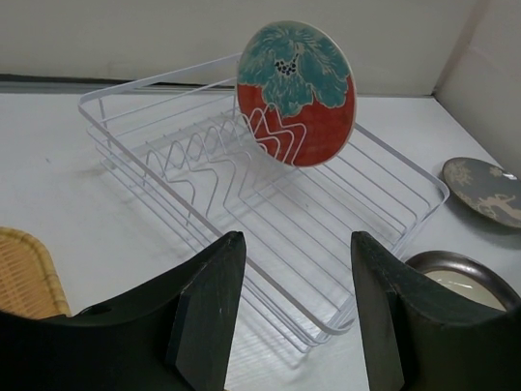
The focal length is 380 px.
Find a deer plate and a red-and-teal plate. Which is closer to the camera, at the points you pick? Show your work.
Deer plate: at (493, 194), depth ≈ 75.8 cm
Red-and-teal plate: at (295, 94), depth ≈ 55.1 cm
Comparison: 55.1 < 75.8
Closer: red-and-teal plate
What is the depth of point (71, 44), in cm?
58.7
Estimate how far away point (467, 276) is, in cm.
56.4
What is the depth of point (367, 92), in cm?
95.6
